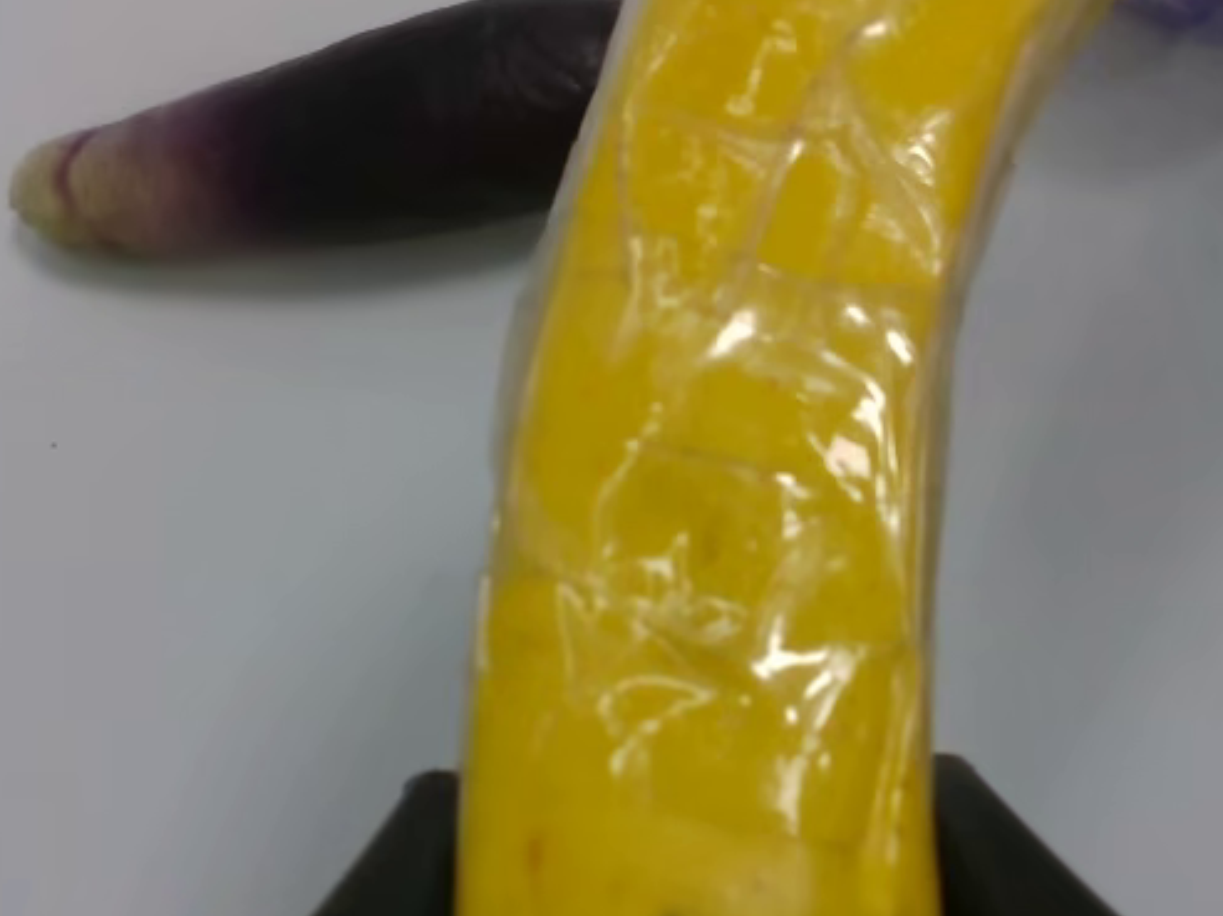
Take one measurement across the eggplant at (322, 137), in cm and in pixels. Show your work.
Physical span ≈ 3.6 cm
Edge pixels: (307, 58), (343, 239)
Apparent span = √((343 − 307)² + (239 − 58)²) = 185 px
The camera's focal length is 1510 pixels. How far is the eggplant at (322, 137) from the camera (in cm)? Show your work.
Depth = focal length × physical span ÷ apparent span = 1510 × 3.6 ÷ 185 = 29.4 cm
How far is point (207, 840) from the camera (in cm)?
32.9
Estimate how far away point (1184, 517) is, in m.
0.304
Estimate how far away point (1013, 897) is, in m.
0.093
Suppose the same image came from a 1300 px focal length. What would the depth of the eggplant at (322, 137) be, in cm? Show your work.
Depth = focal length × physical span ÷ apparent span = 1300 × 3.6 ÷ 185 = 25.3 cm
